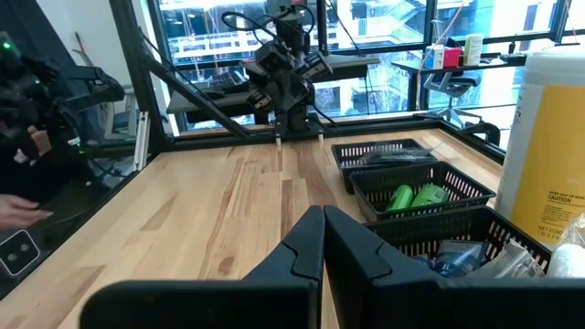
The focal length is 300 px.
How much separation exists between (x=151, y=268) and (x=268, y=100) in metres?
0.392

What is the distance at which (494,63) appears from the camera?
2276 mm

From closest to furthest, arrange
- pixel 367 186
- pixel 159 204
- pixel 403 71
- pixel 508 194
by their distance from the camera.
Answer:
pixel 508 194 < pixel 367 186 < pixel 159 204 < pixel 403 71

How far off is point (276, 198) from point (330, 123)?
372mm

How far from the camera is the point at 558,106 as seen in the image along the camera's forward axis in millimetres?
272

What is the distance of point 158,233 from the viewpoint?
0.425 m

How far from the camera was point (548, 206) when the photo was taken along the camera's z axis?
12.00 inches

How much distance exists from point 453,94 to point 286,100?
3.303 metres

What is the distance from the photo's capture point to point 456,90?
3254 mm

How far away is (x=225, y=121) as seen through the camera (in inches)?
29.06

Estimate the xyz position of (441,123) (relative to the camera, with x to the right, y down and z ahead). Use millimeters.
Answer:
(364, -106, 751)

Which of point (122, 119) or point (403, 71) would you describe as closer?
point (122, 119)

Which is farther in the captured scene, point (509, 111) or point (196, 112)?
point (509, 111)

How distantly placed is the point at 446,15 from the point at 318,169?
3723mm

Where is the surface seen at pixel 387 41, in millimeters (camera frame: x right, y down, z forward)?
(1069, -1501, 3570)

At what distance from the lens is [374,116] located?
870 millimetres

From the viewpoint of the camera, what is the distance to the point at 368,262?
0.064 m

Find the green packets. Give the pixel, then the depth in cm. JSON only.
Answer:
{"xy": [433, 194], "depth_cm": 41.3}
